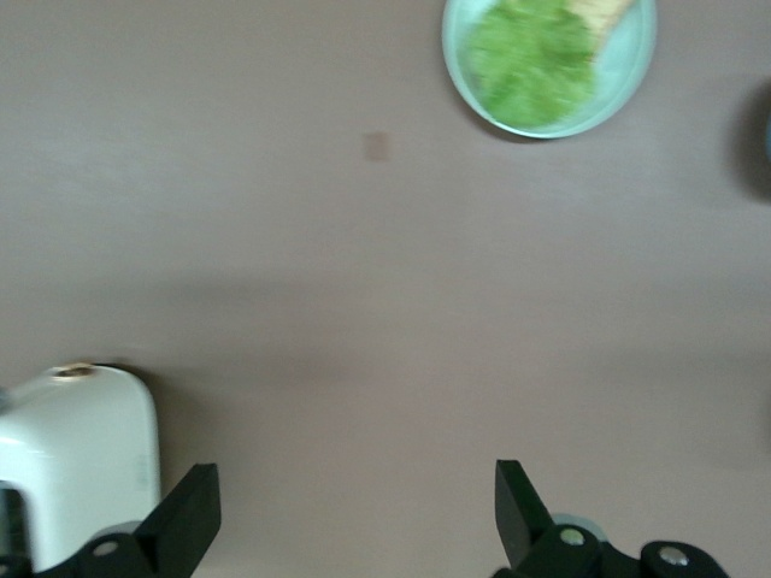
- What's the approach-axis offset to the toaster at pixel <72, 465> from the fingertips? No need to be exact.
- 251mm
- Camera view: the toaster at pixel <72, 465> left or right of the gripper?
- Left
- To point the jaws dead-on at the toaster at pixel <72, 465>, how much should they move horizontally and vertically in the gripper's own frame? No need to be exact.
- 281mm to the left; 118mm down
